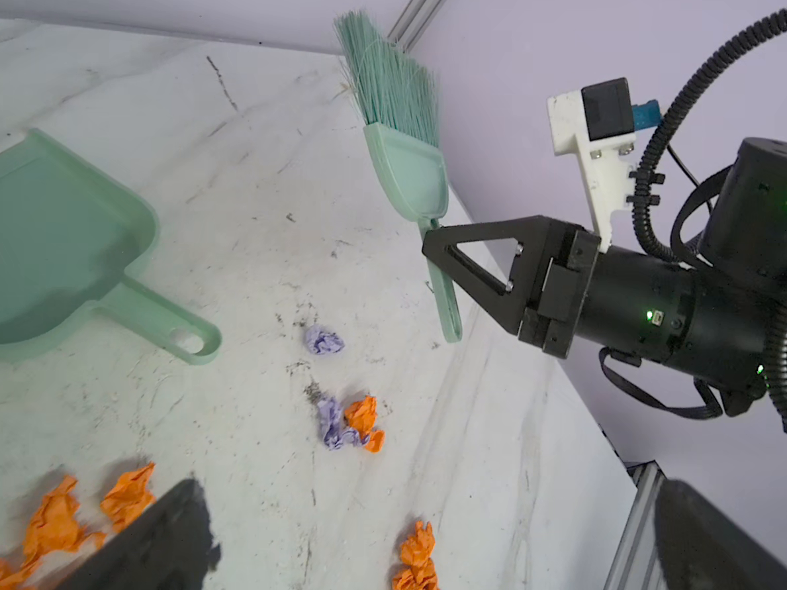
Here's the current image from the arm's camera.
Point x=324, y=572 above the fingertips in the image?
no

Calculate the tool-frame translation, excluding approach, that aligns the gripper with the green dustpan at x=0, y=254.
28.4 centimetres left, 4.5 centimetres down

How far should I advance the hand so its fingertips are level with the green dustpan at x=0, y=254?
20.5 centimetres

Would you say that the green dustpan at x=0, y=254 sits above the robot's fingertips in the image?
yes

